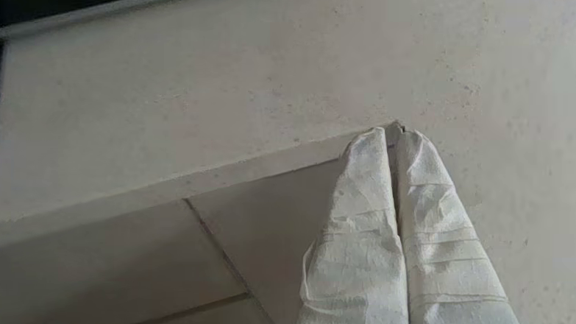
From the camera, how far is pixel (287,164)?
1: 18in
2: 39in
1

Pixel (287,164) and pixel (233,15): distance?
1: 7in
2: 5in
1

How far does the camera sit from pixel (496,25)?
1: 26in
2: 13in
3: 19in
3

Which of these two is further from the camera: pixel (175,274), pixel (251,166)?
1: pixel (175,274)
2: pixel (251,166)
1

